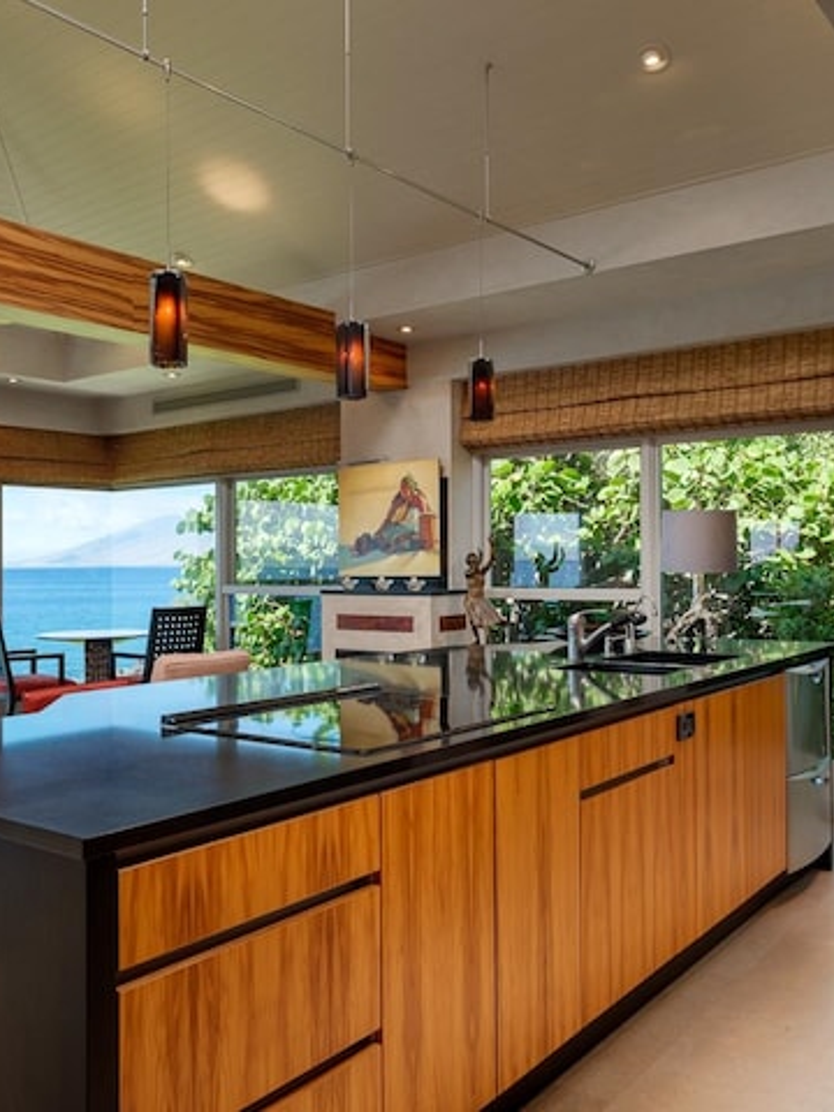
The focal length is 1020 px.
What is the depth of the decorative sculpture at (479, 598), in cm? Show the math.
Endpoints: (477, 550), (484, 644)
Real span ≈ 40.3 cm
Span in pixels = √((484 - 477)² + (644 - 550)²) = 94 px
Distance = focal length × real span / span in pixels = 1020 × 40.3 / 94 = 437.3 cm
